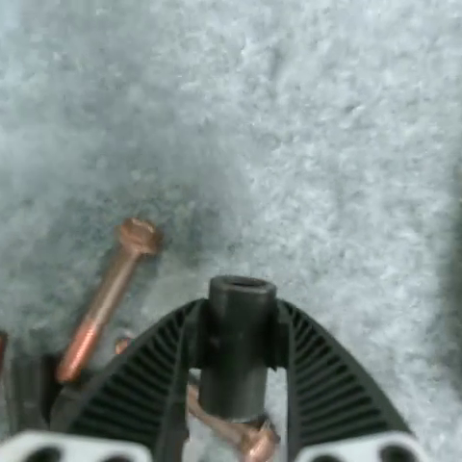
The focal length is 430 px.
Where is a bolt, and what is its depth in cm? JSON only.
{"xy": [140, 236], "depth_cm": 16.8}
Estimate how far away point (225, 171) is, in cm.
17.9
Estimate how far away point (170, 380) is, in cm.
9.2
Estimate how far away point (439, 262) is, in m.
0.17
